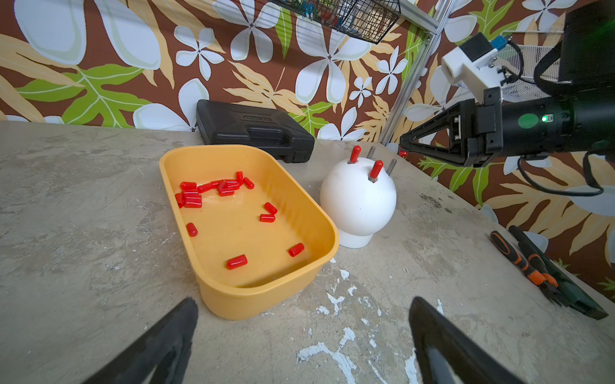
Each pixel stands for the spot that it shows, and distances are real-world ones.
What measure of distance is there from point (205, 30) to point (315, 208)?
430 millimetres

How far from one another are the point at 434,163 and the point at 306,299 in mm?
732

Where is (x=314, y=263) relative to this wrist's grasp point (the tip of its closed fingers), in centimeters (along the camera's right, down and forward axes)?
(0.8, 1.9, 11.8)

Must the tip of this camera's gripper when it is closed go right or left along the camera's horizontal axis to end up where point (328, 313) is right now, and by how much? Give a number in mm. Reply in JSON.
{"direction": "right", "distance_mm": 27}

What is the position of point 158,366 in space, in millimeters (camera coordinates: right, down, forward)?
(-53, 60, 78)

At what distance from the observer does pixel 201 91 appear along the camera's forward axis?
50.5 cm

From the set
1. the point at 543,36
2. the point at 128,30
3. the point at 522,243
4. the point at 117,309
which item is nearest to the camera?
the point at 117,309

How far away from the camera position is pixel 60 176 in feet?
0.962

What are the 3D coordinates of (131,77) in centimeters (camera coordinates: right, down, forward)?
(-34.9, -20.9, 43.1)

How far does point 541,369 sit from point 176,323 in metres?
0.426

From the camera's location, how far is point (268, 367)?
0.193m

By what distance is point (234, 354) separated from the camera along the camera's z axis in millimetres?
194

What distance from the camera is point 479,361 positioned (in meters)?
0.062

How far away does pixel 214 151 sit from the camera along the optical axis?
34.3cm

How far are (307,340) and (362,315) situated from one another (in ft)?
0.250

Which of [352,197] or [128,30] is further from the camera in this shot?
[128,30]

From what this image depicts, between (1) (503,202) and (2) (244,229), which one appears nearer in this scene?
(2) (244,229)

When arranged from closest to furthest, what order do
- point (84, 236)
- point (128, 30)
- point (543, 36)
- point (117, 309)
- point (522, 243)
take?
point (117, 309) → point (84, 236) → point (128, 30) → point (522, 243) → point (543, 36)

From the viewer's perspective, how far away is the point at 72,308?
0.187 meters

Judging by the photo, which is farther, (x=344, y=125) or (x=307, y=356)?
(x=344, y=125)

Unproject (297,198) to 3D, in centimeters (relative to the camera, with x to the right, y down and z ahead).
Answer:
(-1.2, 1.3, 31.7)

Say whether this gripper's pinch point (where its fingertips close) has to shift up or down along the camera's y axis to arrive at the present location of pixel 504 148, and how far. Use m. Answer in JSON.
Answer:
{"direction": "up", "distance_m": 0.092}

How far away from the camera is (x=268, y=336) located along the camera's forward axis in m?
0.213

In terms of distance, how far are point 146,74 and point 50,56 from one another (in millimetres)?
133

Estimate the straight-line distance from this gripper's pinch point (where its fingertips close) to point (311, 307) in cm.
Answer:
17.2

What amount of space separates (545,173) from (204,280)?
2.601 feet

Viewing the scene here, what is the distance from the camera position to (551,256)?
1.805 feet
